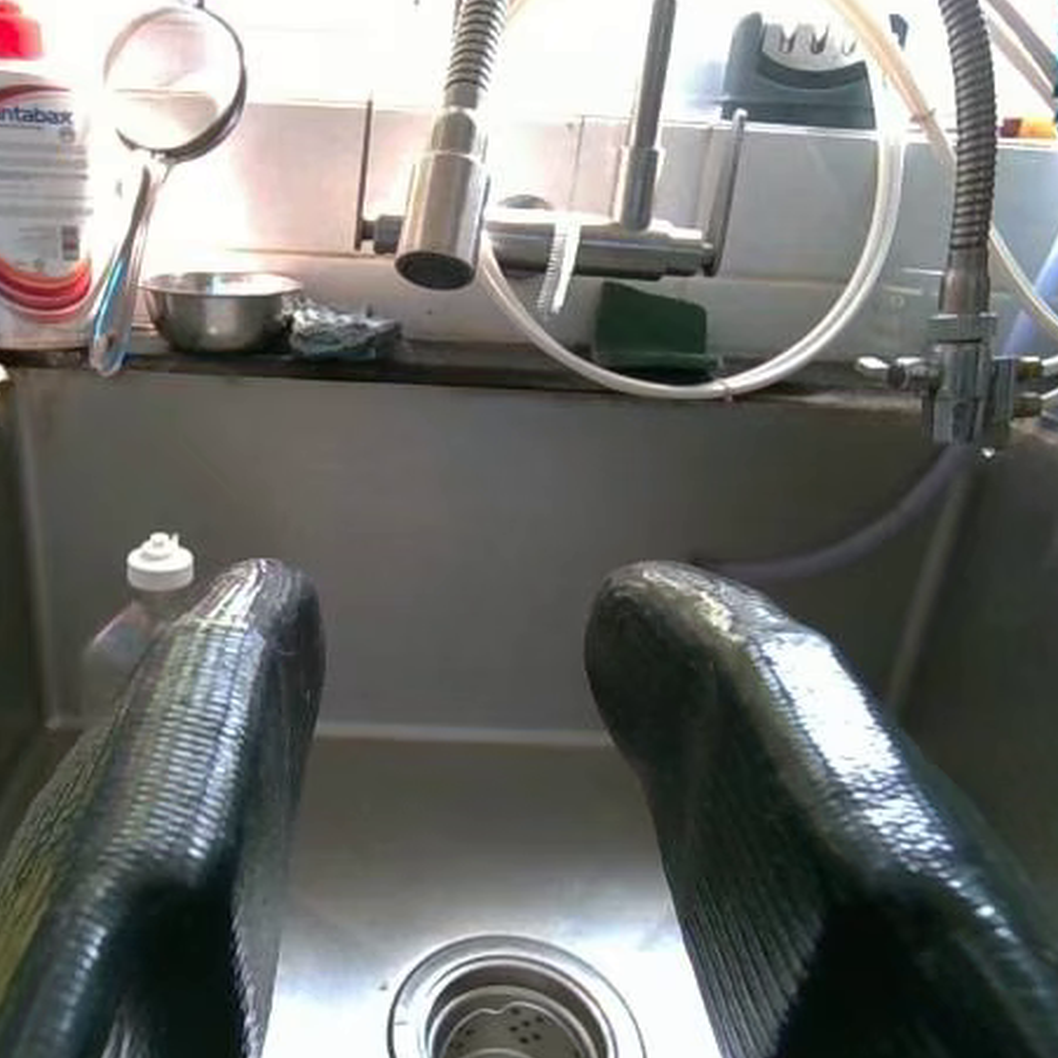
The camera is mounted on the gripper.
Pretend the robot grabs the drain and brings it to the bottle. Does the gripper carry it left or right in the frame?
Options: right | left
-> left
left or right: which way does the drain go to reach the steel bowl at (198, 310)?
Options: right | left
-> left
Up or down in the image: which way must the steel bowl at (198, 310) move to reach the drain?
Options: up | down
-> down
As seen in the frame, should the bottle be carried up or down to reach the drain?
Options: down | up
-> down
